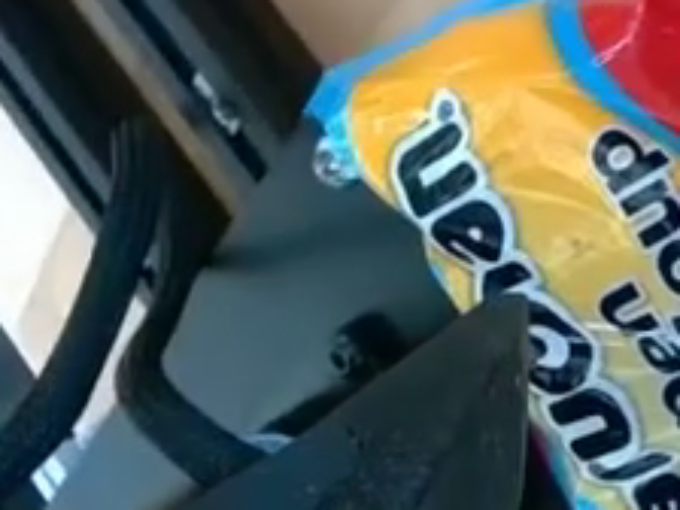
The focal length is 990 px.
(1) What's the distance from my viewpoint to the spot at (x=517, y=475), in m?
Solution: Approx. 0.095 m.
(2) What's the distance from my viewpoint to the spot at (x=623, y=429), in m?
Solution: Approx. 0.105 m.
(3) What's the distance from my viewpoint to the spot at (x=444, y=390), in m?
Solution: Approx. 0.081 m.
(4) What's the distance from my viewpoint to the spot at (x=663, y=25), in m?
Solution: Approx. 0.098 m.
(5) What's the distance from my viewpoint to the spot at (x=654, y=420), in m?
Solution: Approx. 0.104 m.
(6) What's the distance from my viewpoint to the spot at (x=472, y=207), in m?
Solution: Approx. 0.107 m.
